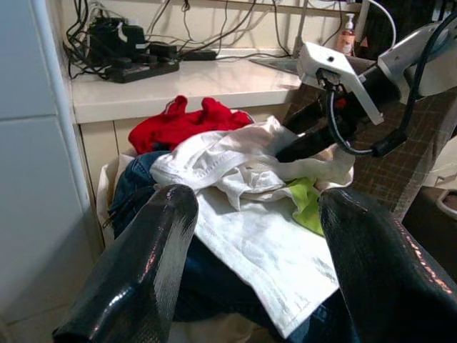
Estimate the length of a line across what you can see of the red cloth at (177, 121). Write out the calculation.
Actual size ≈ 17.9 cm
Edges: (128, 137), (225, 106)
Size in pixels = sqrt((225 - 128)^2 + (137 - 106)^2) = 102 px
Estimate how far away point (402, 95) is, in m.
0.288
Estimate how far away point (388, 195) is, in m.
0.492
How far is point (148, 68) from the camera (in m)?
0.787
